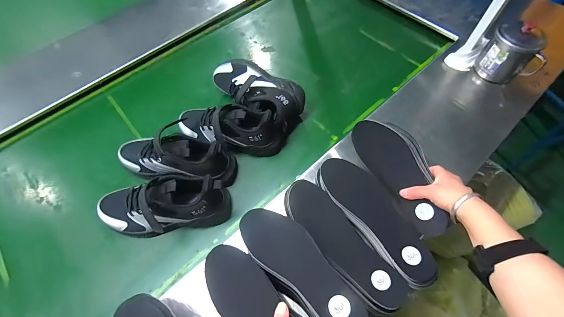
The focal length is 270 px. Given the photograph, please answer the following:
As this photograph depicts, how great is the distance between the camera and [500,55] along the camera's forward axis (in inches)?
22.99

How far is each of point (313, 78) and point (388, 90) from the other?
0.19m

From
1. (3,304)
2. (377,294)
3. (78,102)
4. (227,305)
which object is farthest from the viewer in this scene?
(78,102)

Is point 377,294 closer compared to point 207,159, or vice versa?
point 377,294

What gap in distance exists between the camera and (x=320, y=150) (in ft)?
1.98

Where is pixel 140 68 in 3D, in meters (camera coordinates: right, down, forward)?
(-0.387, -0.247, 0.738)

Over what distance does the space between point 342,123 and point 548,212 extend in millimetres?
1117

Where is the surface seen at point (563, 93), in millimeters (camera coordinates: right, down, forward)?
(1083, -249, 1039)

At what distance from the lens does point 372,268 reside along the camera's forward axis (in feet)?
1.36

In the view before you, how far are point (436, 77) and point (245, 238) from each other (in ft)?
1.99

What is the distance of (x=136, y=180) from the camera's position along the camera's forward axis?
0.58 meters

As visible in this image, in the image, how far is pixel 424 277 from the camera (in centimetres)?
39.3

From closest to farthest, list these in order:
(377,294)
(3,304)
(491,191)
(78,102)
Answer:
(377,294) < (3,304) < (78,102) < (491,191)

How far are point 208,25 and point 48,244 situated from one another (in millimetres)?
679

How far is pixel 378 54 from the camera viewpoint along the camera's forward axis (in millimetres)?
730

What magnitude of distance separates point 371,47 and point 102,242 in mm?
795

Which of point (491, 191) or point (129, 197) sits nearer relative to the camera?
point (129, 197)

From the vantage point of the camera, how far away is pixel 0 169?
0.60 metres

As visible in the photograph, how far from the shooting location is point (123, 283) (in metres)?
0.50

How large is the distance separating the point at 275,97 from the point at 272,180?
0.18 m

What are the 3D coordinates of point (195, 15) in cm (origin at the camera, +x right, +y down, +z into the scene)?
(-26.2, -43.6, 82.3)

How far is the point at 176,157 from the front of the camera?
20.06 inches
